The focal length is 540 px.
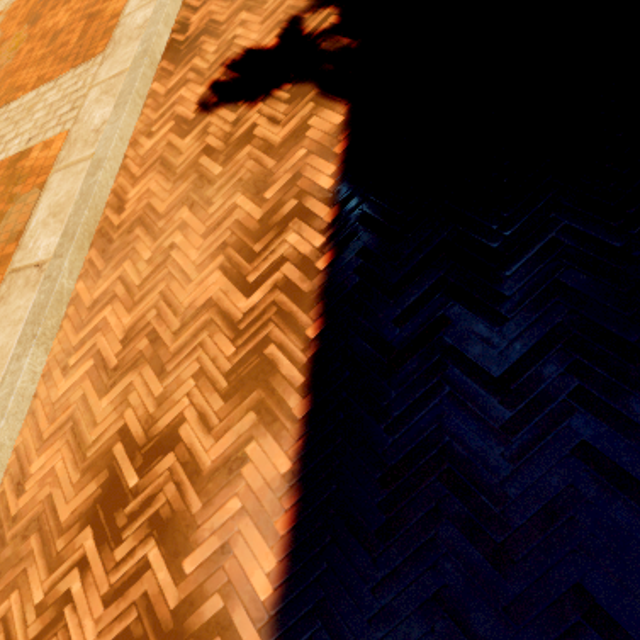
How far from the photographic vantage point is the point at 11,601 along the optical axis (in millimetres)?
2942

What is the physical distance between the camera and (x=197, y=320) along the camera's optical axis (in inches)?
139

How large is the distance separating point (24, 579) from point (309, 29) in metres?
4.67

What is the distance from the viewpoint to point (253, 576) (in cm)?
245

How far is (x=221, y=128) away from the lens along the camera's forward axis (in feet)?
15.1

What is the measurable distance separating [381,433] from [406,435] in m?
0.12

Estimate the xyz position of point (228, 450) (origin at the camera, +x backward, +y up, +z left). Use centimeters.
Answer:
(-288, -72, 51)

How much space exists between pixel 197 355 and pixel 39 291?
6.17ft

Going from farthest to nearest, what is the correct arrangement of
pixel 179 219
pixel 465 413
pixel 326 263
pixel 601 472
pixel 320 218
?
1. pixel 179 219
2. pixel 320 218
3. pixel 326 263
4. pixel 465 413
5. pixel 601 472

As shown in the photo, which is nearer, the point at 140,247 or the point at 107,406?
the point at 107,406

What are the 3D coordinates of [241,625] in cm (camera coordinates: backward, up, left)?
(-235, -139, 36)

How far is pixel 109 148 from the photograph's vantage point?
16.5 ft

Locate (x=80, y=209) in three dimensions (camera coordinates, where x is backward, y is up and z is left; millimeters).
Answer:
(-4678, 978, 2143)

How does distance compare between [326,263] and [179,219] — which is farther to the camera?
[179,219]

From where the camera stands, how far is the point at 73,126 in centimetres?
569

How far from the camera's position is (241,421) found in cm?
295

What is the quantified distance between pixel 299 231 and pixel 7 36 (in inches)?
338

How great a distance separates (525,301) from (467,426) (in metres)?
0.65

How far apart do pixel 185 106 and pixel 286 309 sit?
9.37 feet

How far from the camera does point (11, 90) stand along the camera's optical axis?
744 centimetres

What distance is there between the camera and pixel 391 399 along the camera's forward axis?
2657mm

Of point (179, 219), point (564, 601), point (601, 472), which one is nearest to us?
point (564, 601)

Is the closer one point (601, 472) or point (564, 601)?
point (564, 601)
